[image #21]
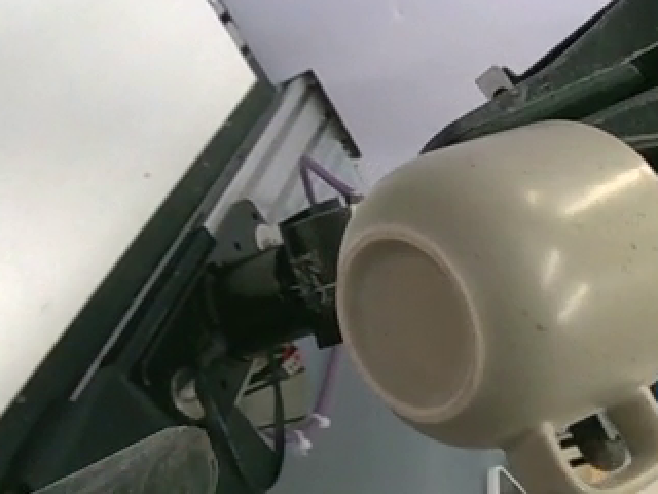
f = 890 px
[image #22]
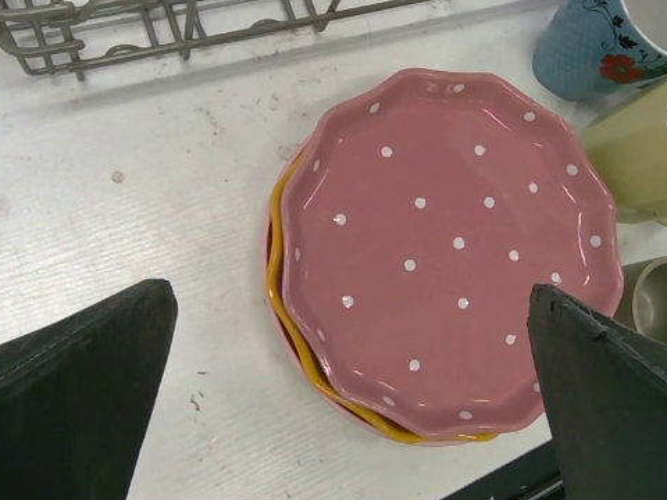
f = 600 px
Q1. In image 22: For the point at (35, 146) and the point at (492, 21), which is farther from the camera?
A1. The point at (492, 21)

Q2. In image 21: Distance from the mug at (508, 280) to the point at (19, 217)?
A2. About 0.394m

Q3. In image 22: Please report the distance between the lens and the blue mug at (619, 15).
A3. About 0.319m

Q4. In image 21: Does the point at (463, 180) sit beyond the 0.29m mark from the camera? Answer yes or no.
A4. No

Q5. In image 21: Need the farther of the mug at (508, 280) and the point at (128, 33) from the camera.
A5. The point at (128, 33)

